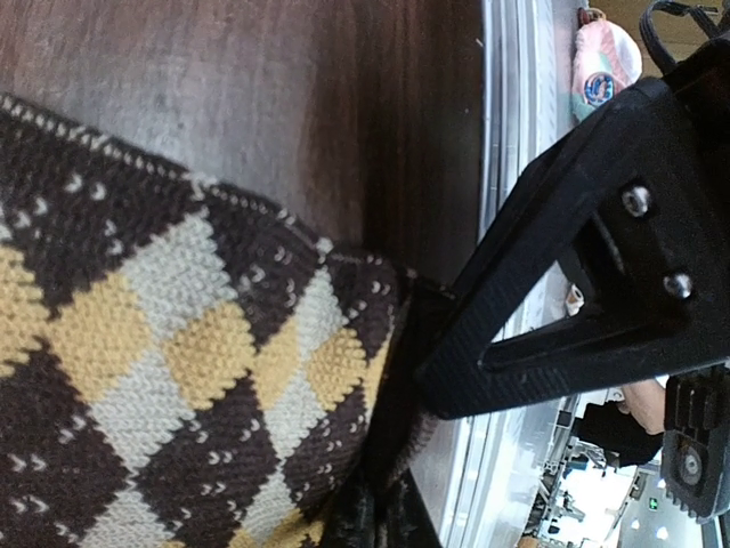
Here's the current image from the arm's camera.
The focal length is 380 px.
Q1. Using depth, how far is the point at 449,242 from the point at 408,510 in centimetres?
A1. 7.8 cm

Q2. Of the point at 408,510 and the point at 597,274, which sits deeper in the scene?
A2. The point at 597,274

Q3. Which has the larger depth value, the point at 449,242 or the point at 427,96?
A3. The point at 449,242

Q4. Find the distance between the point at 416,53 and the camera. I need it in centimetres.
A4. 8.8 cm

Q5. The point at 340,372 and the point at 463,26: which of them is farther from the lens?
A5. The point at 463,26

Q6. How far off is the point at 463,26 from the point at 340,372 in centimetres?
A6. 11.6 cm

